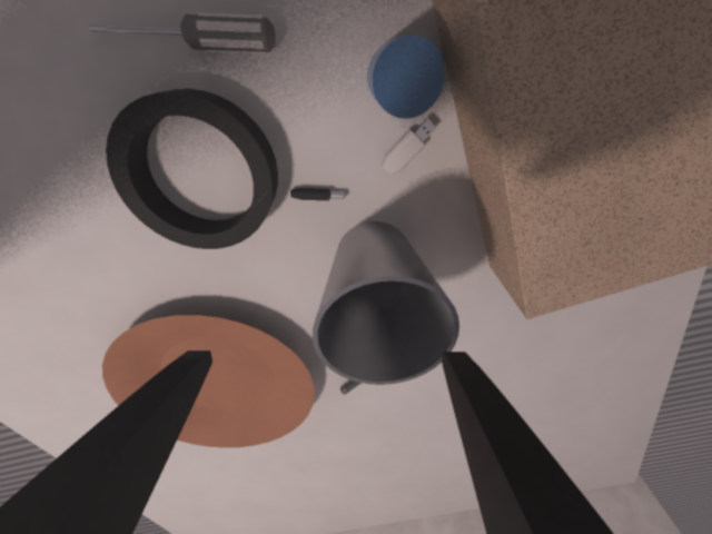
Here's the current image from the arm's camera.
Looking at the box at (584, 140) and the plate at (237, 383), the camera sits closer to the box.
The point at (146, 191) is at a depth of two hundred twenty-one millimetres.
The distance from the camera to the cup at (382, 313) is two hundred fifty-six millimetres.
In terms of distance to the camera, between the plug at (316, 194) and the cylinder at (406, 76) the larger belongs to the plug.
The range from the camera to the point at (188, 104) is one hundred eighty-six millimetres.
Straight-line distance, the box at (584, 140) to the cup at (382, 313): one hundred sixty-four millimetres.
